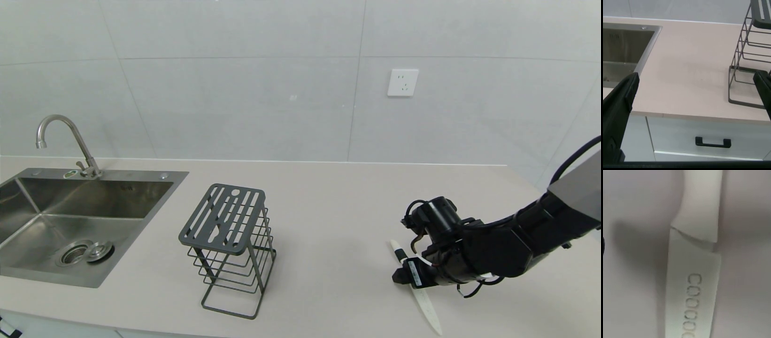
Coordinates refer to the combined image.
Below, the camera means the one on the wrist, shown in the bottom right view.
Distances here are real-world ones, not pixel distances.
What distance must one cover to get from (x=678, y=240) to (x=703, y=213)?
18mm

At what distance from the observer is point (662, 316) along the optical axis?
0.521 feet

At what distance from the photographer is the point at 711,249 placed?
13.6 centimetres

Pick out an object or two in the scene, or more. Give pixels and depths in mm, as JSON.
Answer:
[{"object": "knife", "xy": [698, 290], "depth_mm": 142}]

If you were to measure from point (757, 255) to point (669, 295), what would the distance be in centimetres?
5.1

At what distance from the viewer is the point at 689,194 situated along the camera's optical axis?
124 millimetres

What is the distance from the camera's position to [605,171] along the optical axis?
12.8 cm

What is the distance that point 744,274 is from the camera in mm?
146

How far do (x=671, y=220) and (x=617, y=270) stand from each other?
0.041 m

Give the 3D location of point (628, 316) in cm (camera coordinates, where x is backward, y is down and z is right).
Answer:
(-15.9, 3.7, -3.4)

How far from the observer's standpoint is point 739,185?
12.9 cm

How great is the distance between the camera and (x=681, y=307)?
5.67 inches

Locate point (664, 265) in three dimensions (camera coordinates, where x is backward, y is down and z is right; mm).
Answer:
(-146, 6, -12)

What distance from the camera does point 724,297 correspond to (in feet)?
0.494
